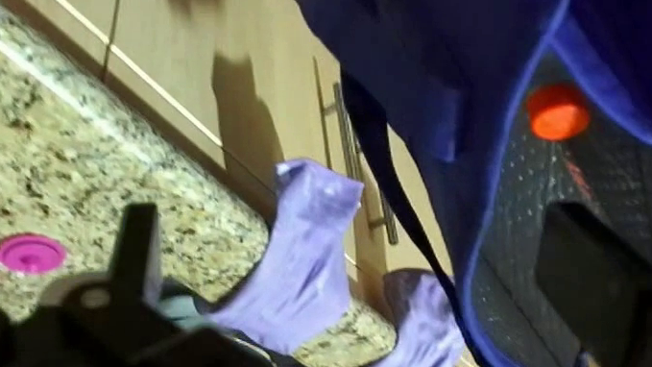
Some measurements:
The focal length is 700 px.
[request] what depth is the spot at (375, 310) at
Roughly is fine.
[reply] The camera is 72 cm from the spot at (375, 310).
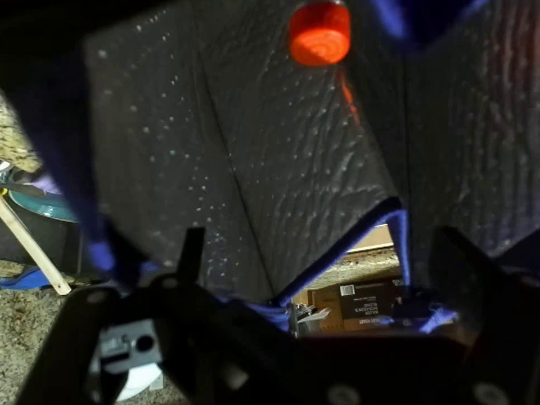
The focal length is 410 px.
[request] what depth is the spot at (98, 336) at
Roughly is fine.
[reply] The camera is 9 cm from the spot at (98, 336).
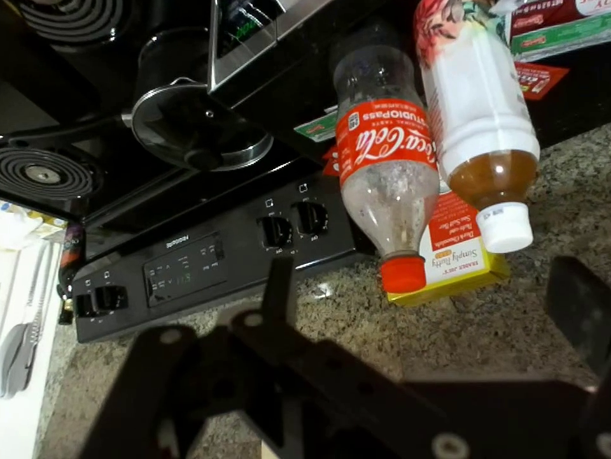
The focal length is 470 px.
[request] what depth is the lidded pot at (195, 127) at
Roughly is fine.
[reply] The camera is 70 cm from the lidded pot at (195, 127).
